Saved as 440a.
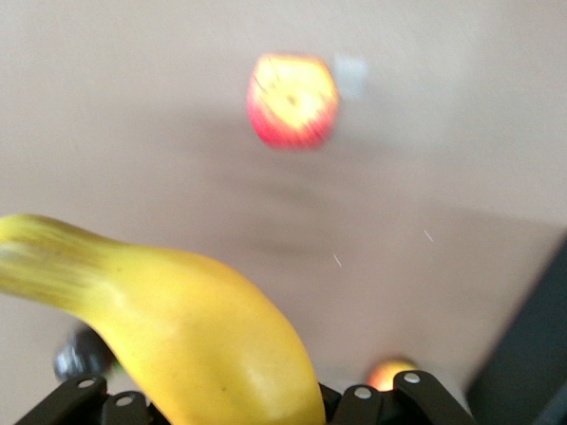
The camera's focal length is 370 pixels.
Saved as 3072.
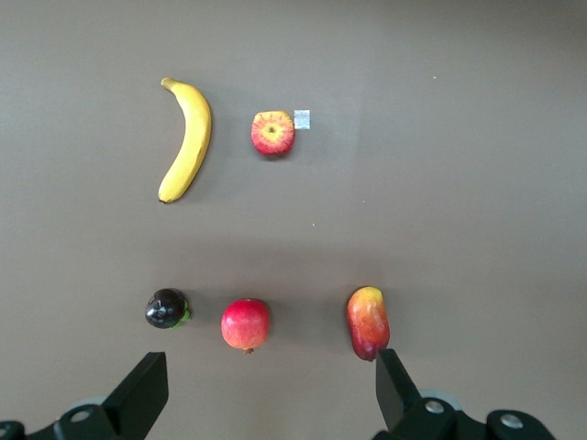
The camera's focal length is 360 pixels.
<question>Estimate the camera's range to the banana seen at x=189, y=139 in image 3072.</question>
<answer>The scene depth at the banana seen at x=189, y=139 in image 3072 is 531 mm.</answer>
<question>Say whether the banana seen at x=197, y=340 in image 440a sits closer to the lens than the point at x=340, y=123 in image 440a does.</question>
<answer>Yes.</answer>
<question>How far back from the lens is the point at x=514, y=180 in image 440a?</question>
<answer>Measured from the camera, the point at x=514, y=180 in image 440a is 325 mm away.</answer>
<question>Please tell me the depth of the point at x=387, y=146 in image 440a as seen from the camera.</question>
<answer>Looking through the camera, the point at x=387, y=146 in image 440a is about 321 mm away.</answer>
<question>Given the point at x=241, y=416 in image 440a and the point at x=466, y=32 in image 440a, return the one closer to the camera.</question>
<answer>Comparing the point at x=241, y=416 in image 440a with the point at x=466, y=32 in image 440a, the nearer to the camera is the point at x=241, y=416 in image 440a.</answer>
